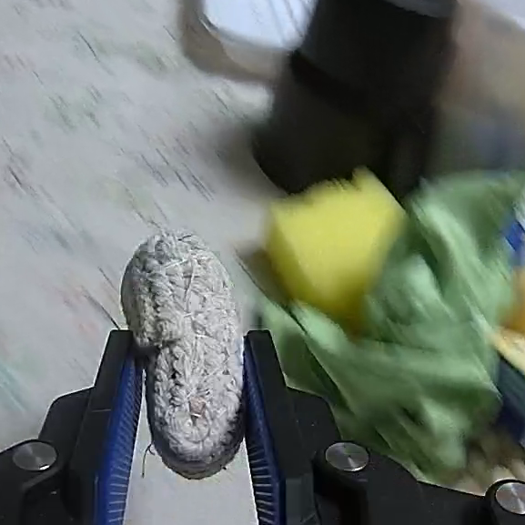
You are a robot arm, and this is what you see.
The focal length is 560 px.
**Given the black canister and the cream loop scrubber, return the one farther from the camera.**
The black canister.

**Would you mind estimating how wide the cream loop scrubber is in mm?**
19 mm.

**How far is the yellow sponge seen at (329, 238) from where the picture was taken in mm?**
227 mm.

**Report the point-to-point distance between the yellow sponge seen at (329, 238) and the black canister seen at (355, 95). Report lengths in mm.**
66 mm.

